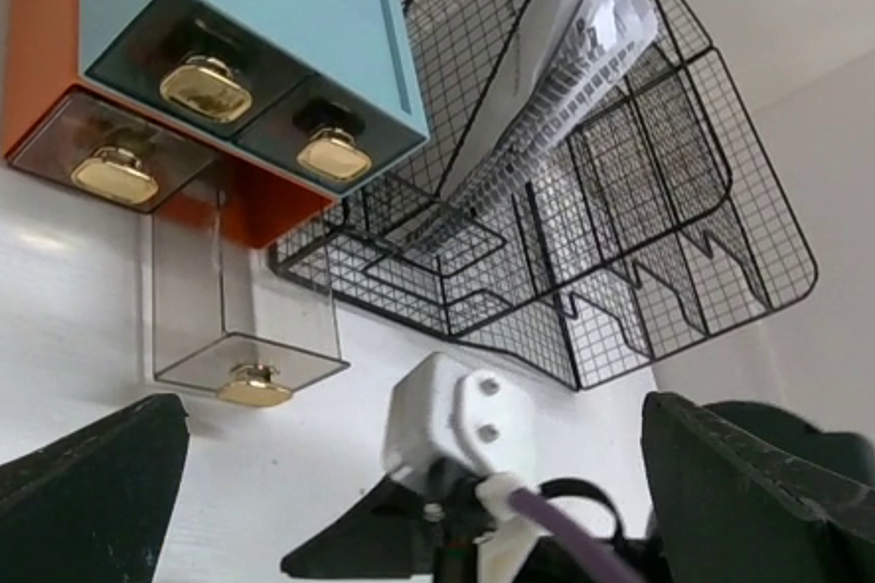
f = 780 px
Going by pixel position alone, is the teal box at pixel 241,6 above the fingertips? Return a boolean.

True.

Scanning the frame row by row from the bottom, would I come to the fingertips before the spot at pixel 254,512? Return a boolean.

False.

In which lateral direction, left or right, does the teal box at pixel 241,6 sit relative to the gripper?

Looks like left.

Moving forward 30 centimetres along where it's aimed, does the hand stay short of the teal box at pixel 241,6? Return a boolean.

False

